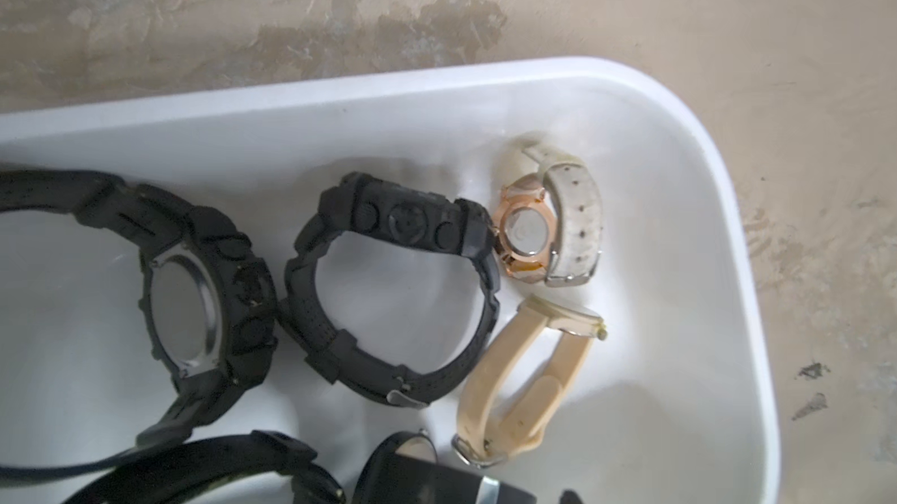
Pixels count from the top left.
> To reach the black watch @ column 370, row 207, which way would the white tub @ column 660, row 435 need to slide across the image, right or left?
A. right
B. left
B. left
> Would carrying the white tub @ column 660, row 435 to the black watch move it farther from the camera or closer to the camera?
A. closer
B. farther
A. closer
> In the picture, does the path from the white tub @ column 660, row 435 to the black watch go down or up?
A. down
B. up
B. up
